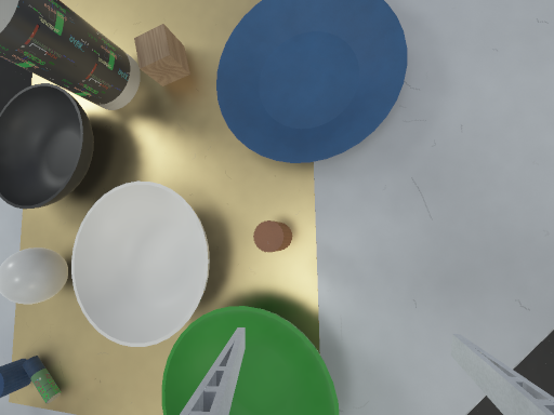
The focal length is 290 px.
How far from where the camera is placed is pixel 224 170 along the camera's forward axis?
0.284 meters

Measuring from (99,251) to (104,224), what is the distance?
0.028m

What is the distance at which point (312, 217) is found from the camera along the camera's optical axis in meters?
0.256

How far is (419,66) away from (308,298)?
0.217 metres

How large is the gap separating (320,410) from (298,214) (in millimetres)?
154

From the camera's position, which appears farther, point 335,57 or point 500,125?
point 335,57

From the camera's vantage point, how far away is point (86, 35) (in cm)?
25.9

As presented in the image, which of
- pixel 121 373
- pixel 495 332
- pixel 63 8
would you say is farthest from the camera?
pixel 121 373

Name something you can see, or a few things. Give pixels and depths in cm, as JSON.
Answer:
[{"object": "ball", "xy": [33, 276], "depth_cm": 27.7}, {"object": "battery", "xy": [41, 379], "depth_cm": 30.5}, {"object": "bottle", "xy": [67, 52], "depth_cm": 24.8}, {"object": "plate", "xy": [311, 76], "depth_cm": 26.4}, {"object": "cap", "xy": [272, 236], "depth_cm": 23.2}, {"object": "block", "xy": [161, 55], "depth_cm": 27.5}]

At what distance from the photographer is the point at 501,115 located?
224 millimetres

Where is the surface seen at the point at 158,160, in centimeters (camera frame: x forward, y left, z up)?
(30.6, 12.4, 4.9)

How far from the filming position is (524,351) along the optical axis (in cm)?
20.6

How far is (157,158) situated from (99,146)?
0.081m

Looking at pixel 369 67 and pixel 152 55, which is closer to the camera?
pixel 369 67

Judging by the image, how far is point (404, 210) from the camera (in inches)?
9.31

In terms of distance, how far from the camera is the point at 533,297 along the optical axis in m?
0.208

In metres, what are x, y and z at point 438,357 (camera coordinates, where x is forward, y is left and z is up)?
(0.220, -0.122, -0.113)

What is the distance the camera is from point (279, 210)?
0.265 meters
